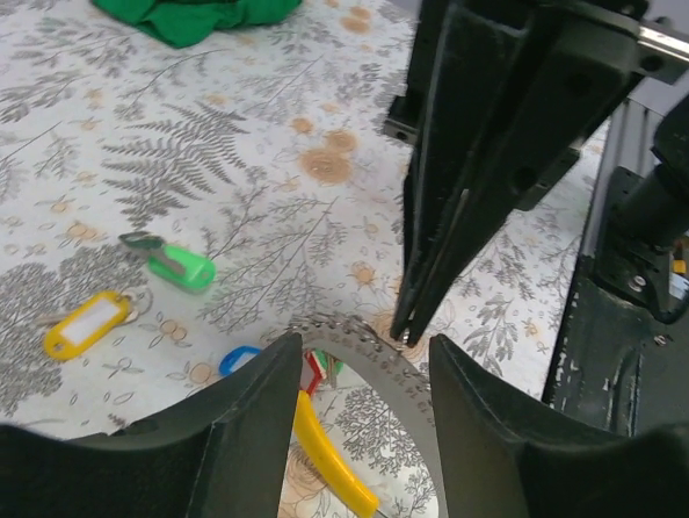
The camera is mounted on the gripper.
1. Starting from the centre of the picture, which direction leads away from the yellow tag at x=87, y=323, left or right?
right
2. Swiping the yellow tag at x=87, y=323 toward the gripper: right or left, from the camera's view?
right
